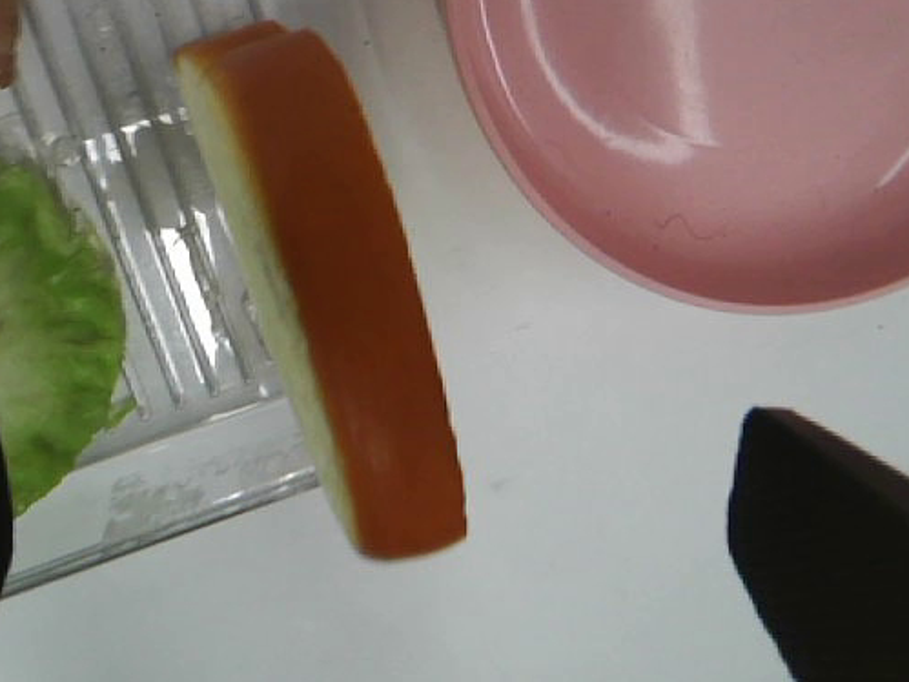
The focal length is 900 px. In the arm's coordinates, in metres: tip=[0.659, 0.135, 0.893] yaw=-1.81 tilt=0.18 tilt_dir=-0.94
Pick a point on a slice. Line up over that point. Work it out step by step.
Slice: pixel (277, 124)
Where the gripper would land: (352, 419)
Gap right in the picture ≈ -0.011 m
Gap up in the picture ≈ 0.044 m
Picture right, in the arm's axes = (cos(yaw), sin(yaw)) = (cos(-1.81), sin(-1.81)) = (-0.237, -0.972)
Picture up, in the arm's axes = (-sin(yaw), cos(yaw)) = (0.972, -0.237)
Move = gap right * picture right + gap up * picture up = -0.011 * (-0.237, -0.972) + 0.044 * (0.972, -0.237) = (0.045, 0.000) m
New position = tip + move = (0.659, 0.135) + (0.045, 0.000) = (0.704, 0.135) m
Distance to move = sqrt(0.045^2 + 0.000^2) = 0.045 m
Lined up before the move (within 0.02 m)? 0.045 >= 0.02, so no
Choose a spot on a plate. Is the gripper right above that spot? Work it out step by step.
Plate: pixel (704, 33)
Where the gripper would land: (352, 419)
Gap right in the picture ≈ 0.122 m
Gap up in the picture ≈ 0.060 m
Picture right, in the arm's axes = (cos(yaw), sin(yaw)) = (cos(-1.81), sin(-1.81)) = (-0.237, -0.972)
Picture up, in the arm's axes = (-sin(yaw), cos(yaw)) = (0.972, -0.237)
Move = gap right * picture right + gap up * picture up = 0.122 * (-0.237, -0.972) + 0.060 * (0.972, -0.237) = (0.029, -0.133) m
New position = tip + move = (0.659, 0.135) + (0.029, -0.133) = (0.688, 0.002) m
Distance to move = sqrt(0.029^2 + (-0.133)^2) = 0.136 m
Lined up (within 0.02 m)? 0.136 >= 0.02, so no
